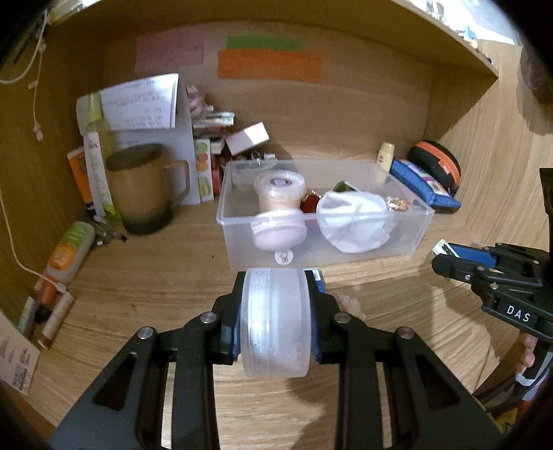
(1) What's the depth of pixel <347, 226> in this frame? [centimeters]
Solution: about 20.6 cm
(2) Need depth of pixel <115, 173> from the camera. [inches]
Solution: about 7.8 in
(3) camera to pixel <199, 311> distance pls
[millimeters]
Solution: about 179 mm
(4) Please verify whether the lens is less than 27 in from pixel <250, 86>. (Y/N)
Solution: Y
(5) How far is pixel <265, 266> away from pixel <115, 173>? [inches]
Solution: about 8.5 in
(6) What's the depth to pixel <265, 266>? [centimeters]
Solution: about 22.5 cm
